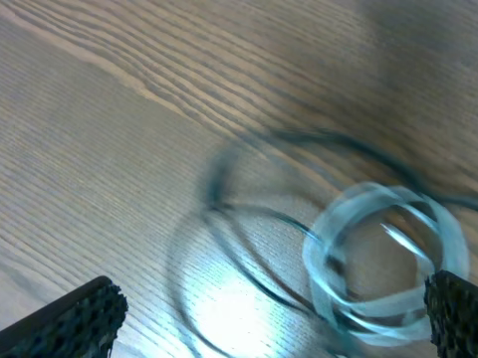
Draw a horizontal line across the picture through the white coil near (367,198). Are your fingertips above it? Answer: No.
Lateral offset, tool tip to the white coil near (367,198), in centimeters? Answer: 8 centimeters to the right.
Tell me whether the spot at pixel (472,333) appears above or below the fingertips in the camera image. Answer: Below.
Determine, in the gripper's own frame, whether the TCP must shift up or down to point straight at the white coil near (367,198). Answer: Down.
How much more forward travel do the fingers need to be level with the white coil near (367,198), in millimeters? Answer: 153 millimeters.
